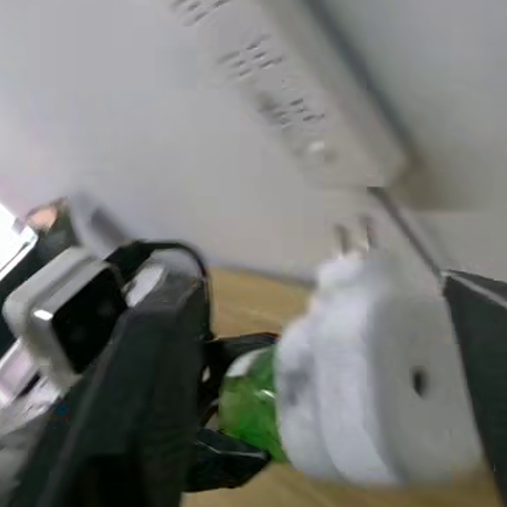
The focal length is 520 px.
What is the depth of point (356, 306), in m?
0.127
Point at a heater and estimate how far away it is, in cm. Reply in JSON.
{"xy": [388, 384], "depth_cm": 11.8}
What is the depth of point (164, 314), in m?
0.084
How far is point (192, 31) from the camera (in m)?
0.323
